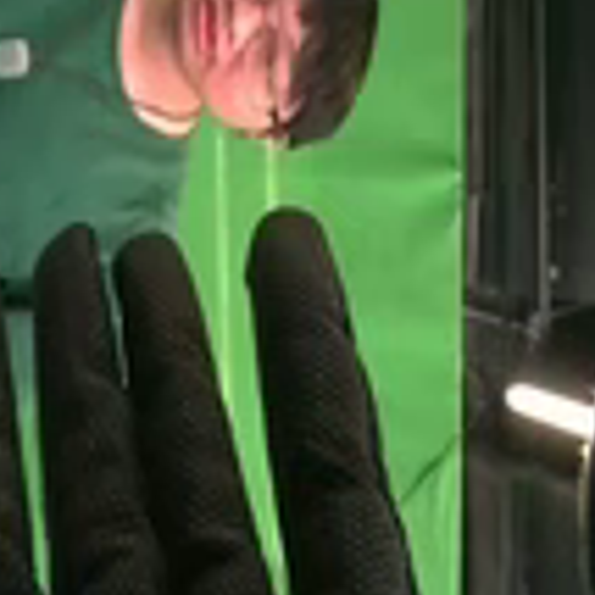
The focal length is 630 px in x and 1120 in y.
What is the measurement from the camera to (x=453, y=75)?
1.54 meters

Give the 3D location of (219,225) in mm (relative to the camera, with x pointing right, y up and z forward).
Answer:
(-176, 90, 1399)

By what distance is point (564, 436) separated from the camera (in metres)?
2.55

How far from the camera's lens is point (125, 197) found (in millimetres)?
829

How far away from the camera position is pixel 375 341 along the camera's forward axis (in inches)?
60.38

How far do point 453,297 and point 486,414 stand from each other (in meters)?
1.43

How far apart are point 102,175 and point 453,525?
1139mm

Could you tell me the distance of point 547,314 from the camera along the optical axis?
103.98 inches

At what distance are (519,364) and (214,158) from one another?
178.1 cm

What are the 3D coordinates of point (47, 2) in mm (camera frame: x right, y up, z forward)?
(-322, 215, 787)

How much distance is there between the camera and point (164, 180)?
2.797 feet

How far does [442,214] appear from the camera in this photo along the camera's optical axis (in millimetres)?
1550

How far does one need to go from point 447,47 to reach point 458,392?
46.2 cm

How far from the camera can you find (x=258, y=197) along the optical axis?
1.42 m

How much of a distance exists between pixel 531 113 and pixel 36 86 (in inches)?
89.38

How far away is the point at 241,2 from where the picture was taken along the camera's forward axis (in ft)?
2.37

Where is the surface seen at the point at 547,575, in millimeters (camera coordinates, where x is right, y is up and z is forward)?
(971, -625, 2639)
